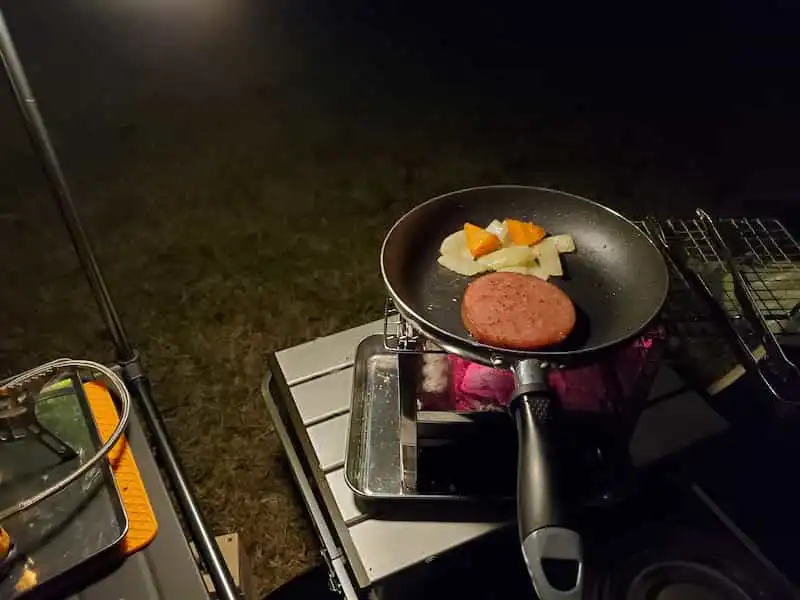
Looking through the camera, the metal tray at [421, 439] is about 85.8 centimeters away.
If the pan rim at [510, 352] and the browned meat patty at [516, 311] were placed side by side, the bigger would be the pan rim.
